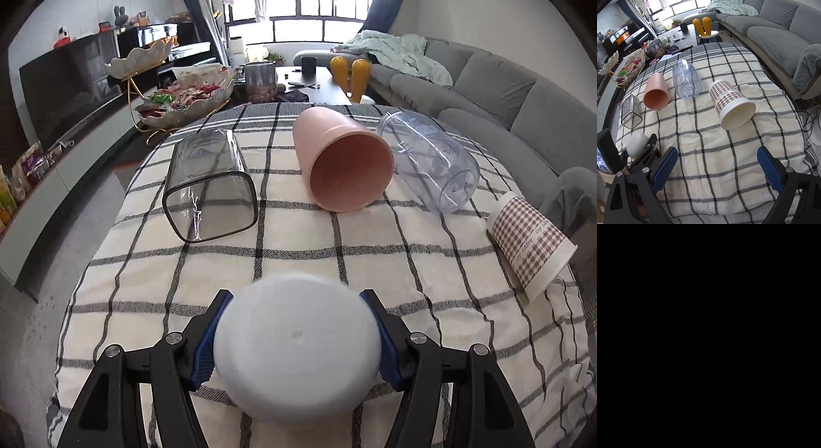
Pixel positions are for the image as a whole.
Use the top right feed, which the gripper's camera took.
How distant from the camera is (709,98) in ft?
0.88

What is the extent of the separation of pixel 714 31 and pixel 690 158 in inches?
57.03

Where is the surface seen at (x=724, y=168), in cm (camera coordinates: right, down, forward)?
(2.9, 10.7, 18.2)

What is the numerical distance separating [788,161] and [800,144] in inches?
2.04

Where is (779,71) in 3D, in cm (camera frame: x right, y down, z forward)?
(49.8, -30.3, 59.6)

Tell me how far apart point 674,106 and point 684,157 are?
140 millimetres

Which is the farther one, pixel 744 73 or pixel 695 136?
pixel 744 73

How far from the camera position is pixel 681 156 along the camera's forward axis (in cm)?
21.0

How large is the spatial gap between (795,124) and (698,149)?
0.23 meters

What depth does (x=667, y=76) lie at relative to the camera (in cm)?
35.8

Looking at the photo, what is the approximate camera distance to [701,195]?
16.2 centimetres

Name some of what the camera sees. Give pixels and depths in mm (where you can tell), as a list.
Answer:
- grey sofa [793,34]
- houndstooth paper cup [731,103]: 169 mm

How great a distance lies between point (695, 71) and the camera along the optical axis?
0.830 ft

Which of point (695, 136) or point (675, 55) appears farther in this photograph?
point (675, 55)

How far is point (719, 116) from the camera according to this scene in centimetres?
18.7

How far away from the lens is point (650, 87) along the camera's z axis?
24.1 cm

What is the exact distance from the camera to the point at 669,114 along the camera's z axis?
0.27 metres

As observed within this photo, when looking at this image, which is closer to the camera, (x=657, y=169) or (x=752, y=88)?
(x=657, y=169)
